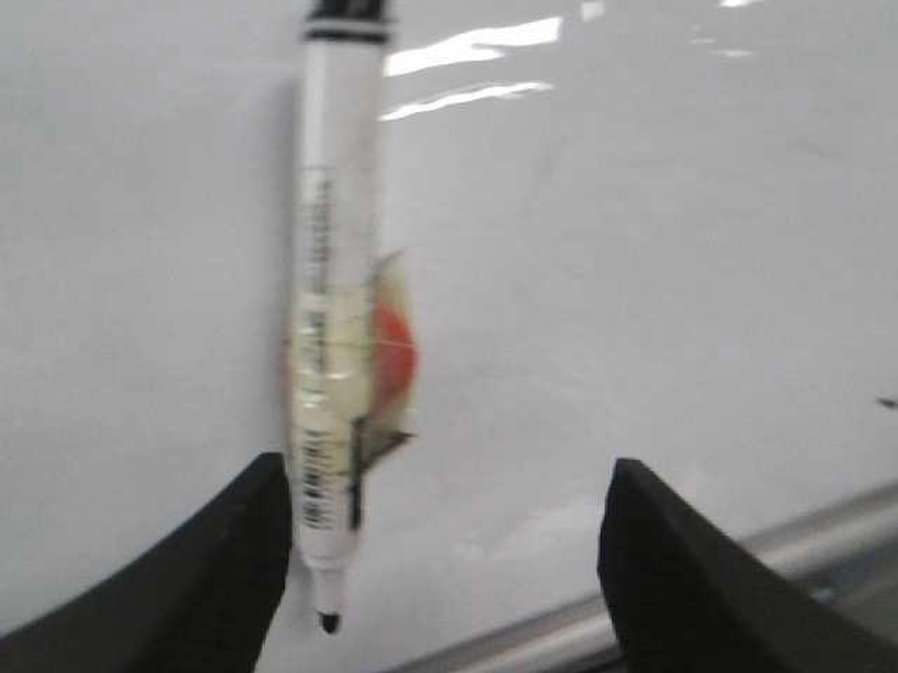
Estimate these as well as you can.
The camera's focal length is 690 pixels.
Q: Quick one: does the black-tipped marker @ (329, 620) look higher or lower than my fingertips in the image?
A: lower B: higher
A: A
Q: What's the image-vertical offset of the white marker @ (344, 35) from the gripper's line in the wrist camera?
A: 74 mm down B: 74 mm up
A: B
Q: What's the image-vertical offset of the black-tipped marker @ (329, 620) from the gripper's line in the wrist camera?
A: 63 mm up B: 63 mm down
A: B
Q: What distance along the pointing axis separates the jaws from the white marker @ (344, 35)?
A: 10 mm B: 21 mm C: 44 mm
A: C
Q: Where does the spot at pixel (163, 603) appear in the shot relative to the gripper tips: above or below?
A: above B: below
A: B
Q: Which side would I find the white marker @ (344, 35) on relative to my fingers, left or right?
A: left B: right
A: A
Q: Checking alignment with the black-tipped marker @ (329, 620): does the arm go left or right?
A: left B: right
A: A
